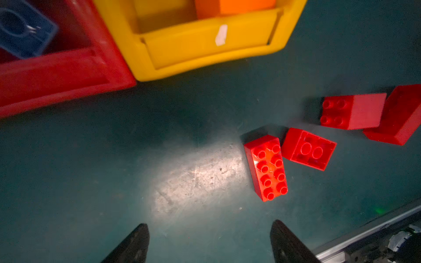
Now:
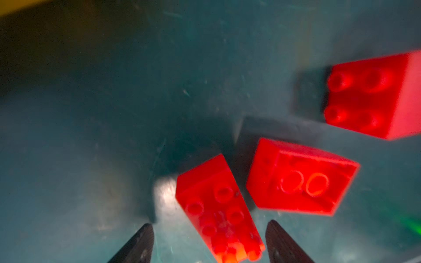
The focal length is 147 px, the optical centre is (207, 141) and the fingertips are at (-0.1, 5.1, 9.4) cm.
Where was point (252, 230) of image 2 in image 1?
[285, 174]
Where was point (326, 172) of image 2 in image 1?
[321, 146]
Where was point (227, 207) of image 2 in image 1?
[276, 157]
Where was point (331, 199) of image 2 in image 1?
[323, 162]
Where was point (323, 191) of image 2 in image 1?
[320, 157]
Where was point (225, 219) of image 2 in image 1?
[273, 166]
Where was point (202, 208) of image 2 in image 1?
[264, 155]
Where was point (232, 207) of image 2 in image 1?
[278, 158]
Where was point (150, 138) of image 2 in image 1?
[235, 120]
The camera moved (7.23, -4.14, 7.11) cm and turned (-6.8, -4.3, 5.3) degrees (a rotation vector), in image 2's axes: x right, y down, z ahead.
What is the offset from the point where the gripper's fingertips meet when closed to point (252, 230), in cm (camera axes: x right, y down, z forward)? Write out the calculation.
Match in image 1: (285, 174)
Lens distortion: small
With the camera's turn undone = (285, 174) rotated by (6.8, 4.3, -5.3) degrees = (300, 149)
Parallax in y = 149 - 230 = -81 px
Pixels from centre = 149 - 141 = 8 px
Depth = (focal length * move down - pixels from centre * move ahead) / parallax = (147 * (-4.14) - 8 * 7.11) / (-81) = (-608.58 - 56.88) / (-81) = -665.46 / (-81) = 8.2 cm
Right of the camera ≈ 2.5 cm
Down from the camera ≈ 4.6 cm
From the fingertips = (right, down, depth) - fingertips = (2.5, 4.6, 8.2) - (-0.1, 5.1, 9.4) = (2.6, -0.5, -1.2) cm
If I closed now, would that point be between the fingertips? maybe
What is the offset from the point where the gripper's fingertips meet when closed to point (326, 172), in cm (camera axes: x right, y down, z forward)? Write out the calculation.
Match in image 1: (321, 146)
Lens distortion: small
With the camera's turn undone = (321, 146) rotated by (6.8, 4.3, -5.3) degrees = (340, 116)
Parallax in y = 116 - 172 = -56 px
Pixels from centre = 116 - 141 = -25 px
Depth = (focal length * move down - pixels from centre * move ahead) / parallax = (147 * (-4.14) - (-25) * 7.11) / (-56) = (-608.58 - (-177.75)) / (-56) = -430.83 / (-56) = 7.7 cm
Right of the camera = (x - centre x) * depth / focal length = (326 - 207) * 7.7 / 147 = 6.2 cm
Down from the camera = (y - centre y) * depth / focal length = (172 - 141) * 7.7 / 147 = 1.6 cm
From the fingertips = (right, down, depth) - fingertips = (6.2, 1.6, 7.7) - (-0.1, 5.1, 9.4) = (6.3, -3.5, -1.7) cm
If I closed now, would that point be between the fingertips? no
